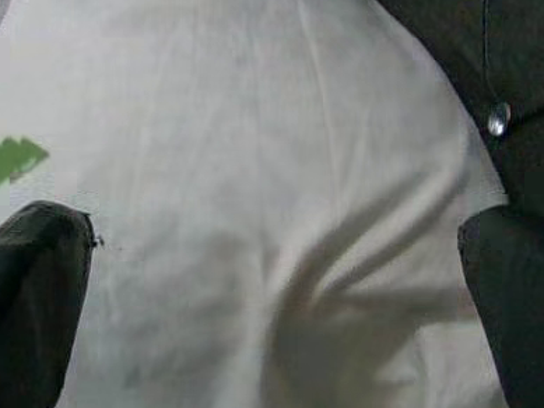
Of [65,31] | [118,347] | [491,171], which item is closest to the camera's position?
[118,347]

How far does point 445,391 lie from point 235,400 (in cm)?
10.5

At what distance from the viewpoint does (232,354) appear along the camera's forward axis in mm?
274

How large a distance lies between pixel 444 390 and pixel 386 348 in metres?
0.03

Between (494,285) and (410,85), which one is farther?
(410,85)

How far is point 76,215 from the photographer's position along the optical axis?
9.4 cm

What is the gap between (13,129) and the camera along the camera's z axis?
12.27 inches

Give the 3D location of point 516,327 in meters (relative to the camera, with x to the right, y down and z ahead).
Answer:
(0.036, 0.018, 0.089)

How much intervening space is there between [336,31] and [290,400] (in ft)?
0.70

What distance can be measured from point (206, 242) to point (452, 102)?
166 mm

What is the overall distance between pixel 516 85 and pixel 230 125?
15.8 cm

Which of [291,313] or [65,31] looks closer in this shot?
[291,313]

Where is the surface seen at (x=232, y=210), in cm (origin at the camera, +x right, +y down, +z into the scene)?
(-1.9, 0.3, 27.2)

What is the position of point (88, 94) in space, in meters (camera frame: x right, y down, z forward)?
(-0.103, -0.061, 0.312)

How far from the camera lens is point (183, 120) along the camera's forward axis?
0.29 metres

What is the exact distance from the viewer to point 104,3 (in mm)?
362

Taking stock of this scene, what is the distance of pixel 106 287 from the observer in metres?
0.27

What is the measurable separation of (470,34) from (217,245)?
213mm

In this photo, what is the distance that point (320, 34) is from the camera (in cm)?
34.3

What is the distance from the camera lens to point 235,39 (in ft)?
1.08

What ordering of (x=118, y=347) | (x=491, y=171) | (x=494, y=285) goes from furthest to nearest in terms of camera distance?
(x=491, y=171)
(x=118, y=347)
(x=494, y=285)

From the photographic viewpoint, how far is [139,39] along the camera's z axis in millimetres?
332
